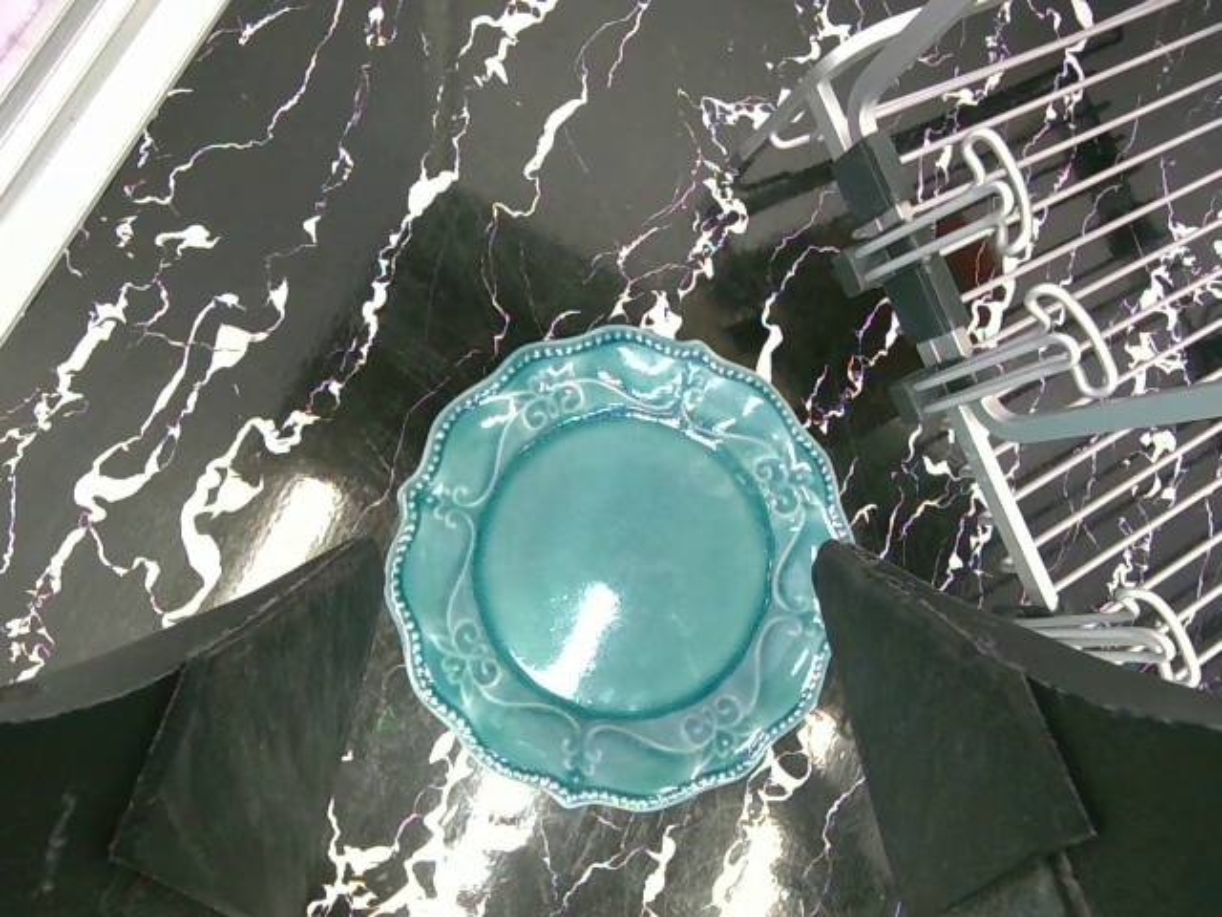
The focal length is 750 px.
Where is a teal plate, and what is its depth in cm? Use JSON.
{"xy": [621, 507], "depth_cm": 33.9}
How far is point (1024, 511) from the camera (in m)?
0.396
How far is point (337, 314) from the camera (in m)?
0.322
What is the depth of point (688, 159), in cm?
36.6
